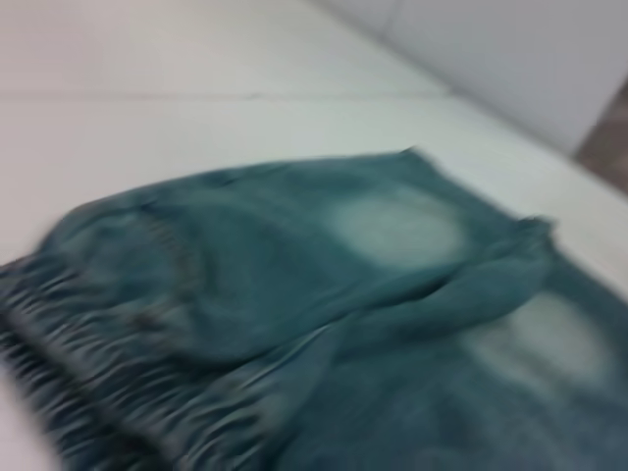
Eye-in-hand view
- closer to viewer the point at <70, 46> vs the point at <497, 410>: the point at <497, 410>
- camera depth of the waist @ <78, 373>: 10 inches
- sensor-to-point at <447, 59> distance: 40 inches
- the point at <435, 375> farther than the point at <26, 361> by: 4 inches
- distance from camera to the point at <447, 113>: 34 inches
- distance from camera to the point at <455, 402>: 13 inches
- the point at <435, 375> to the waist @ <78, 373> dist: 8 inches
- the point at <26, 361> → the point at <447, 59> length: 36 inches
